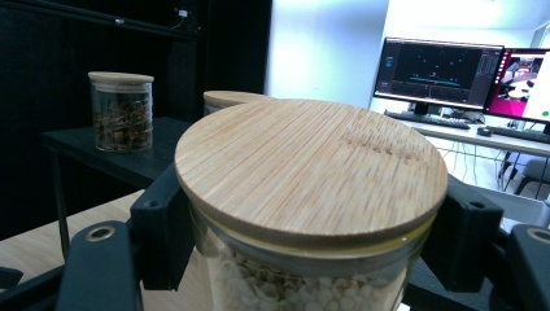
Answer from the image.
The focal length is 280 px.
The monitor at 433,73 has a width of 35.7 centimeters.
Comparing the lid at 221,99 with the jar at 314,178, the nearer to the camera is the jar.
